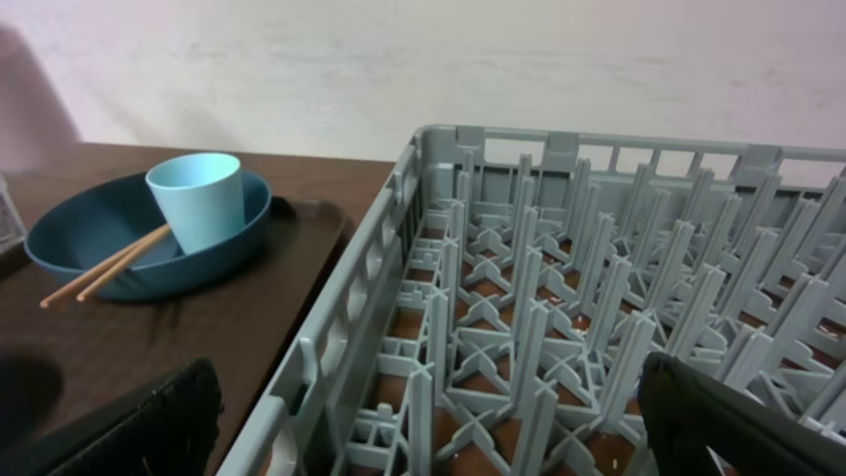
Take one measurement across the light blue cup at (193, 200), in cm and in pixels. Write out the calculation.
Real size ≈ 7.2 cm
Edge pixels: (163, 216), (240, 177)
Size in the image = √((240 − 163)² + (216 − 177)²) = 86 px
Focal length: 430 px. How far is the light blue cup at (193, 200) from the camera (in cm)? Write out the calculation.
Depth = focal length × real size ÷ size in the image = 430 × 7.2 ÷ 86 = 36.0 cm
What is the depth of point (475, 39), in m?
0.529
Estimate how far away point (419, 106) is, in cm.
58.0
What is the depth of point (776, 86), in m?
0.502
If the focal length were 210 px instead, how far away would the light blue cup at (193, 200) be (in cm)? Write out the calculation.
Depth = focal length × real size ÷ size in the image = 210 × 7.2 ÷ 86 = 17.6 cm
